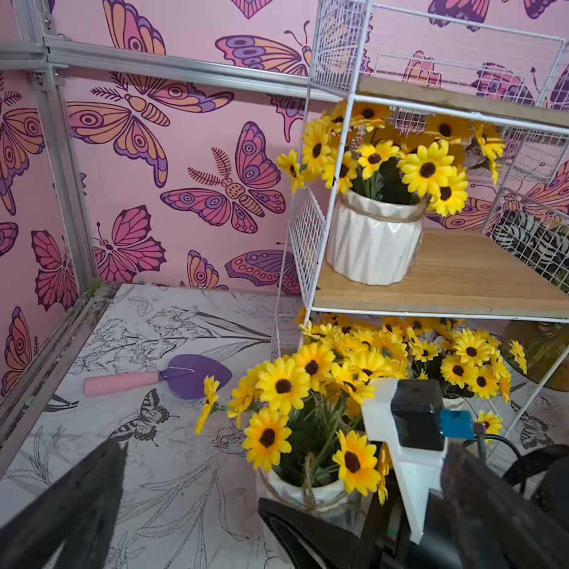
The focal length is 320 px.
From the camera's view, which way would the purple trowel have to be slid to move it toward the gripper, right or left? right
If this photo were rotated 360 degrees, which side would the purple trowel be on, right or left? left
